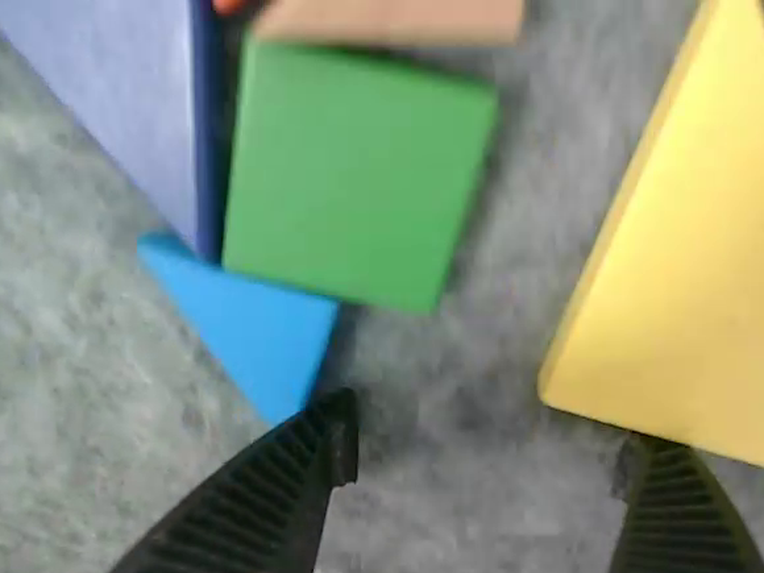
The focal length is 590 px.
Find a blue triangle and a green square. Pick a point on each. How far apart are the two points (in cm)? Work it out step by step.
Blue triangle: at (268, 332), depth ~ 10.6 cm
Green square: at (358, 157), depth ~ 9.0 cm
Offset in the image plane ~ 3.2 cm
Depth offset = 10.6 - 9.0 = 1.6 cm
Distance = sqrt(offset in the image plane**2 + depth offset**2) = sqrt(3.2**2 + 1.6**2) = 3.6 cm
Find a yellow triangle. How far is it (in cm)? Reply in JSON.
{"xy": [681, 343], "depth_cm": 10.5}
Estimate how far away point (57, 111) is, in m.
0.10
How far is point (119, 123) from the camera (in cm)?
9.0
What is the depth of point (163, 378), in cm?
12.0
